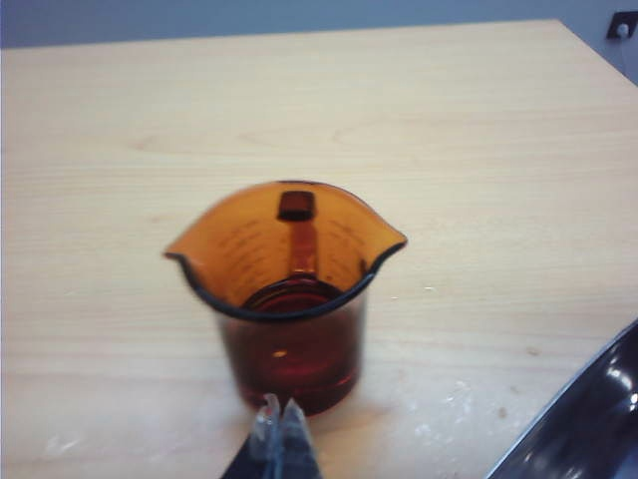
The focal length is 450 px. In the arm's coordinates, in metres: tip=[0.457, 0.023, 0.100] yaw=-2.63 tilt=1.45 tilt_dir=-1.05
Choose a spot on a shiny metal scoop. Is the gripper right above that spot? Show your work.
Shiny metal scoop: pixel (583, 436)
Going straight down, the gripper lands: below the picture
Offset right in the picture ≈ 0.075 m
Offset up in the picture ≈ 0.009 m
Picture right, in the arm's axes = (cos(yaw), sin(yaw)) = (cos(-2.63), sin(-2.63)) = (-0.872, -0.490)
Picture up, in the arm's axes = (-sin(yaw), cos(yaw)) = (0.490, -0.872)
Move = offset right · picture right + offset up · picture up = 0.075 · (-0.872, -0.490) + 0.009 · (0.490, -0.872) = (-0.061, -0.045) m
New position = tip + move = (0.457, 0.023) + (-0.061, -0.045) = (0.396, -0.022) m
Distance to move = √((-0.061)² + (-0.045)²) = 0.076 m
Lined up (within 0.02 m)? 0.076 ≥ 0.02, so no
